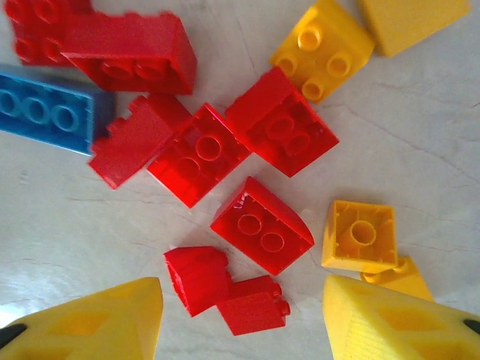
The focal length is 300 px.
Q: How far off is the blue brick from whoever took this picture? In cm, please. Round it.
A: 15 centimetres
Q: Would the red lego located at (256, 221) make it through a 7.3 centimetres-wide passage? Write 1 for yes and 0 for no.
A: 1
